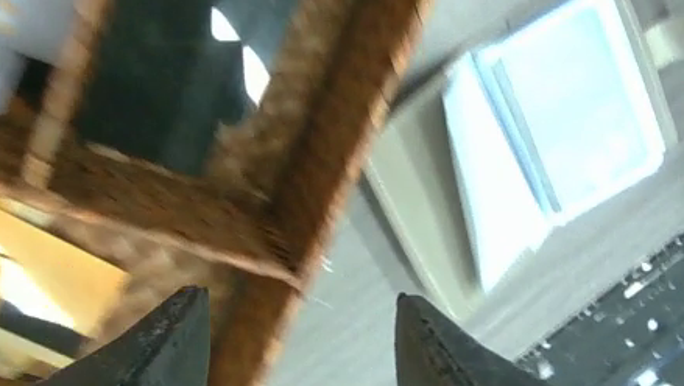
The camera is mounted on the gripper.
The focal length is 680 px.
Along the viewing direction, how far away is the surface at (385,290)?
Estimated at 33.0 cm.

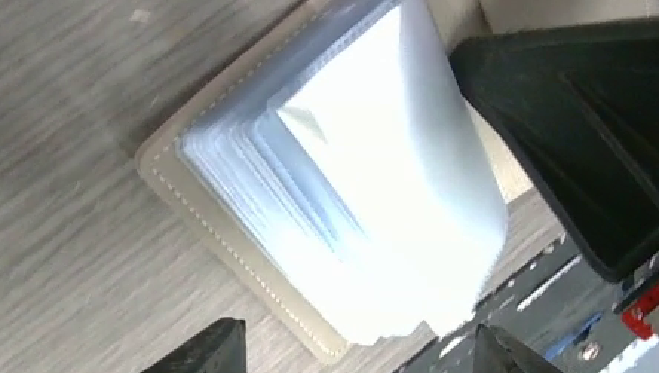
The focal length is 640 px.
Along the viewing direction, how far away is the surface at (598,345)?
Estimated at 30.4 cm.

